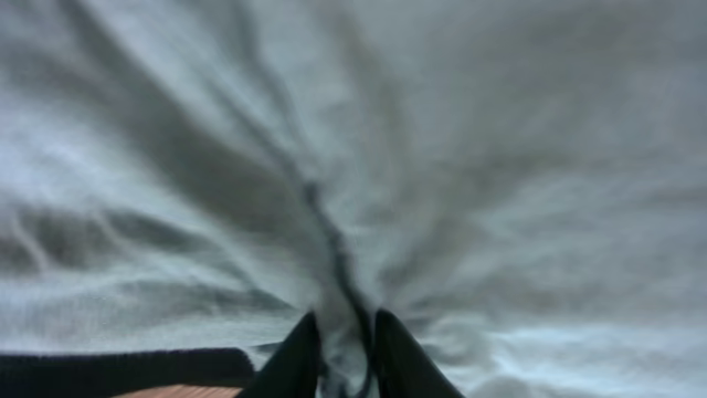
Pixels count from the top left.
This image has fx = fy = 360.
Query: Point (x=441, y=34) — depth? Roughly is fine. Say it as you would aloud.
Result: Eight centimetres.
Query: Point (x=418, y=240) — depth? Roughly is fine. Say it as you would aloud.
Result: Eleven centimetres.
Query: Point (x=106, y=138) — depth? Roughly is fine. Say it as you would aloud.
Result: Ten centimetres.
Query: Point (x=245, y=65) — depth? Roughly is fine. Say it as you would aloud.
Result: Nine centimetres.
